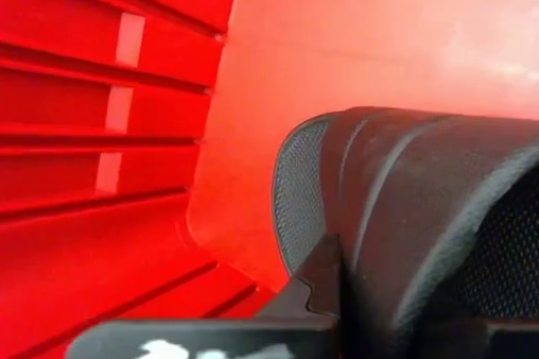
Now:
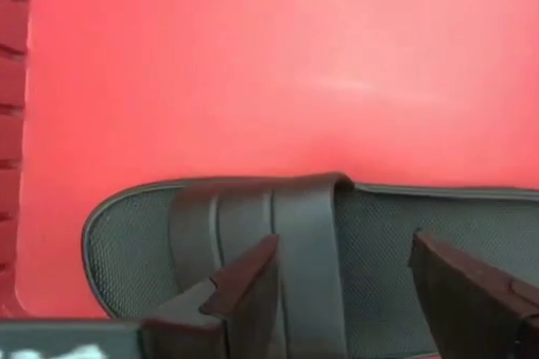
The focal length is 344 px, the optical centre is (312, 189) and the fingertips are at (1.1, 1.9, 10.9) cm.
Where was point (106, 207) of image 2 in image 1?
[293, 136]
